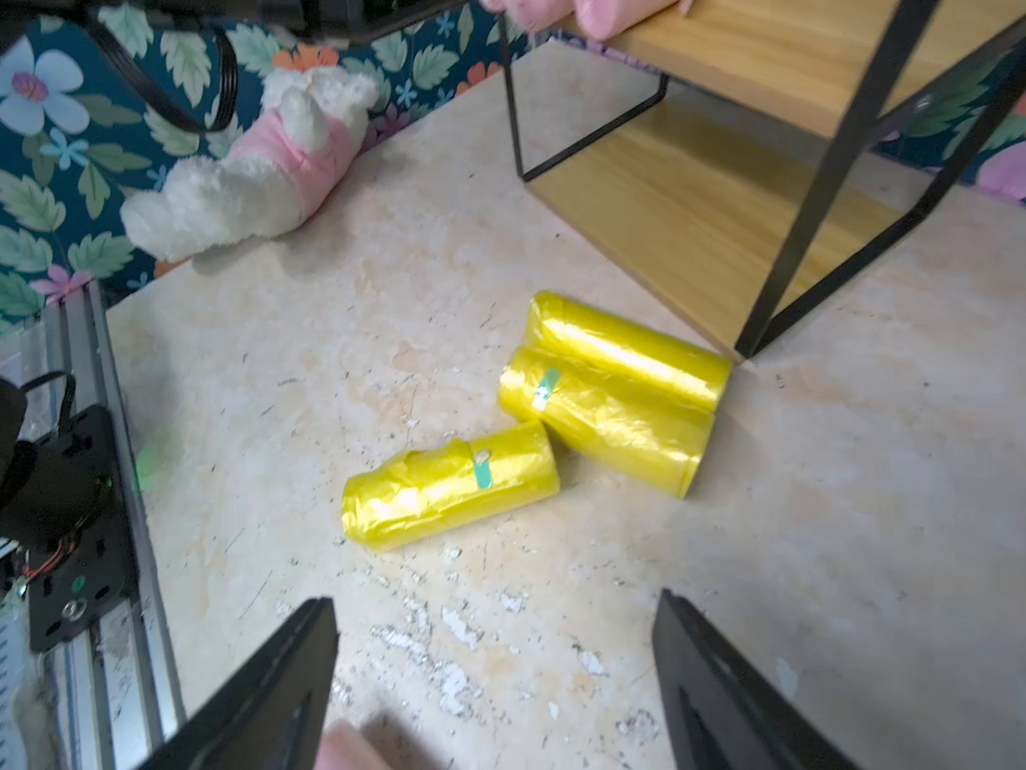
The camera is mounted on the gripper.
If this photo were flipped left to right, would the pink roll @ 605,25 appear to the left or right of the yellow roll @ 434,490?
Left.
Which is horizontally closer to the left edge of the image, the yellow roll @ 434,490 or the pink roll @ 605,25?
The yellow roll.
